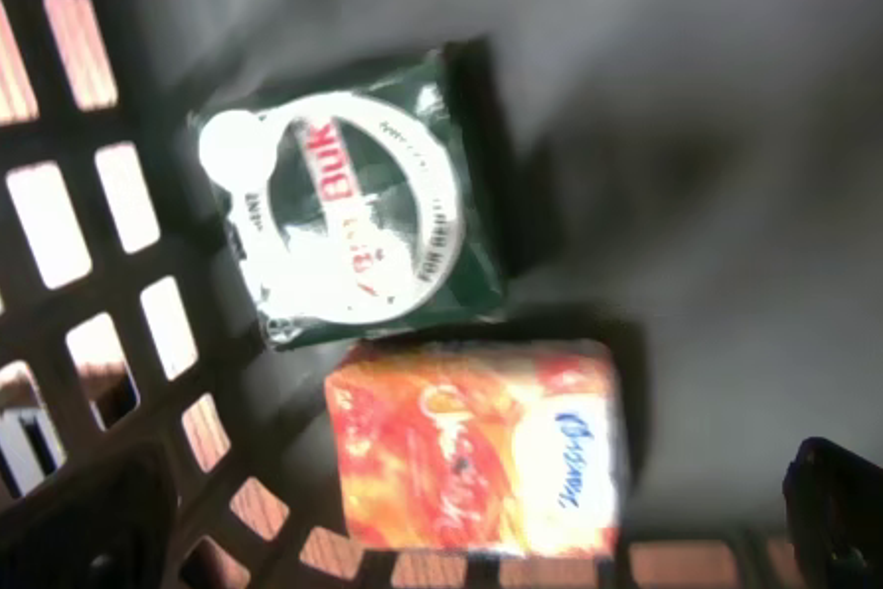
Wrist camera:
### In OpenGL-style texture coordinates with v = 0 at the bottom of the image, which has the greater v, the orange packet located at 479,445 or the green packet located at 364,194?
The green packet.

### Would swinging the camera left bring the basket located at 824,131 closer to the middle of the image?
No.

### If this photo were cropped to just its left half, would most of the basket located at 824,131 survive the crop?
No.

